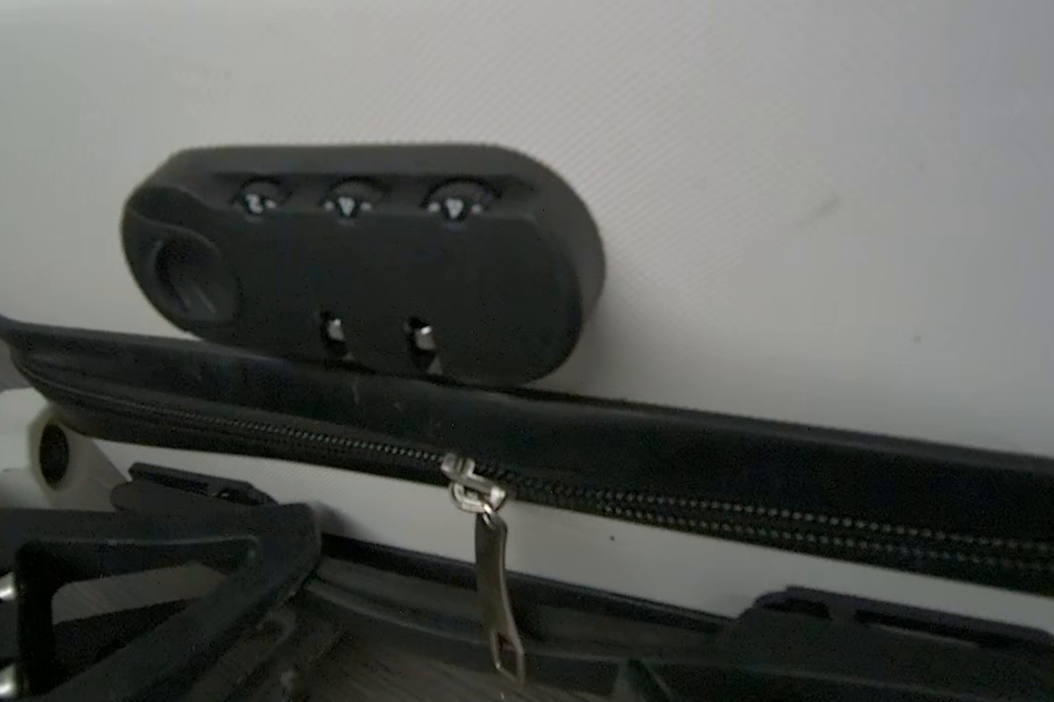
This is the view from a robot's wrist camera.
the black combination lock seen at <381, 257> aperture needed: 33 mm.
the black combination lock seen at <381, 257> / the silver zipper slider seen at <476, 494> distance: 55 mm.
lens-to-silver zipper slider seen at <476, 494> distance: 126 mm.
